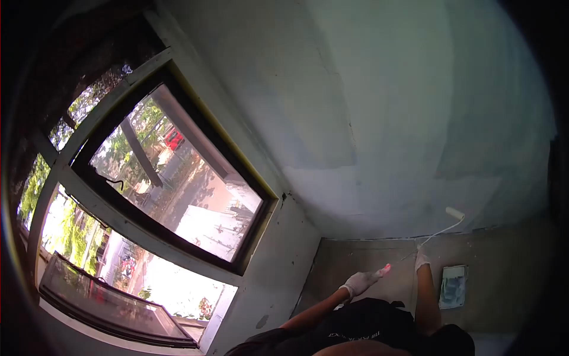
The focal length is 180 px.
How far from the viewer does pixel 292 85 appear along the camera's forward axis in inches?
22.84

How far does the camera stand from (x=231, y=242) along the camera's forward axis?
2.61m

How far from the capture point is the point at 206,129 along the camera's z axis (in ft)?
2.26

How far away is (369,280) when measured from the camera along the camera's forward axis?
0.52 meters

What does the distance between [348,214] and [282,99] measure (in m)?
1.01

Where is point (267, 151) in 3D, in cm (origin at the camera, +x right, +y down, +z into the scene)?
(-8.5, -15.1, 89.4)

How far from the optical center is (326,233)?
1.53 m

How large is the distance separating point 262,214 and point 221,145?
18.69 inches

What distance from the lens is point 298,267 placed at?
4.330 ft

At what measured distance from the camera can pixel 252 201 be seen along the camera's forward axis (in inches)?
57.65

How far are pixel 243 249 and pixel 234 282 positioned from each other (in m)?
0.19

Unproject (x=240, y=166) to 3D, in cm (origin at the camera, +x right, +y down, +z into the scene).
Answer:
(-20.7, -7.3, 84.6)

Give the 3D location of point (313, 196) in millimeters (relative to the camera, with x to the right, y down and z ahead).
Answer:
(180, 94, 1133)

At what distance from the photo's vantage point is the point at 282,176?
41.02 inches

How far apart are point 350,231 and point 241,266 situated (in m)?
1.01

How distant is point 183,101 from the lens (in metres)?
0.60

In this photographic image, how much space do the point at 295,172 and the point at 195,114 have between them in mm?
588
